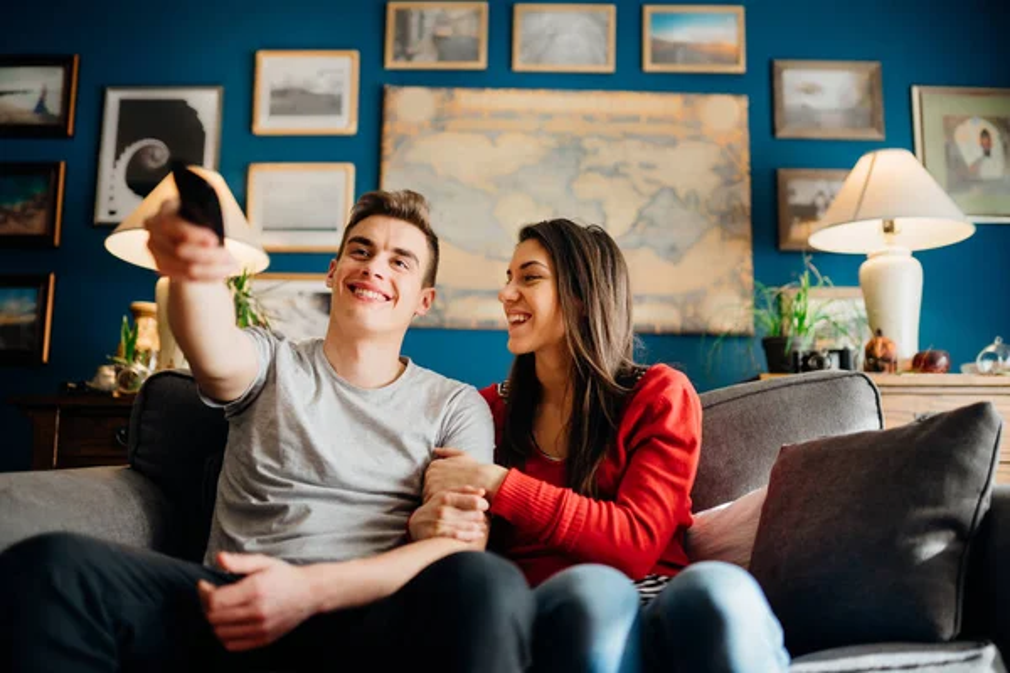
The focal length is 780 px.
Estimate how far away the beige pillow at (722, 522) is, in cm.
138.6
